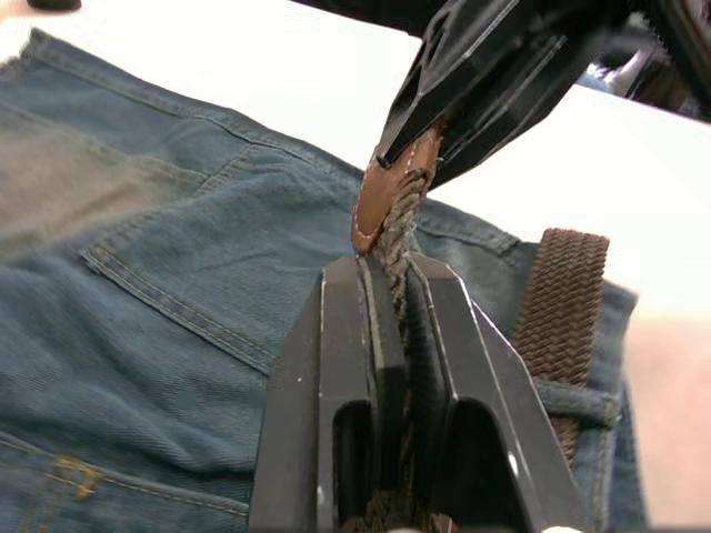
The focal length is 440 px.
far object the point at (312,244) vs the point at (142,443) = the point at (312,244)
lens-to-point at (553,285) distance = 23.0 cm
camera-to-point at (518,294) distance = 23.8 cm
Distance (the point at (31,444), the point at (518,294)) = 22.9 cm
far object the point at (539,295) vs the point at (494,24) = the point at (539,295)
